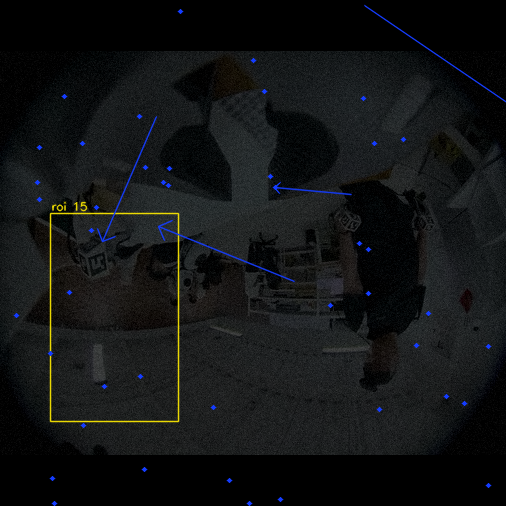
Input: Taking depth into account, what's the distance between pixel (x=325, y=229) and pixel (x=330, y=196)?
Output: Approx. 94 centimetres
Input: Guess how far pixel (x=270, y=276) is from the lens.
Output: Approx. 228 centimetres
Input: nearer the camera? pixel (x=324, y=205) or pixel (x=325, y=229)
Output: Pixel (x=324, y=205)
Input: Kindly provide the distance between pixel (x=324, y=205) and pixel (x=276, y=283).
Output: Approx. 165 centimetres
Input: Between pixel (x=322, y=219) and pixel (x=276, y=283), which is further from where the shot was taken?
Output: Pixel (x=276, y=283)
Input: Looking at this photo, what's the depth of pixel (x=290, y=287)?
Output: Approx. 323 centimetres
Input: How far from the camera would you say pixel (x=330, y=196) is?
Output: Approx. 139 centimetres
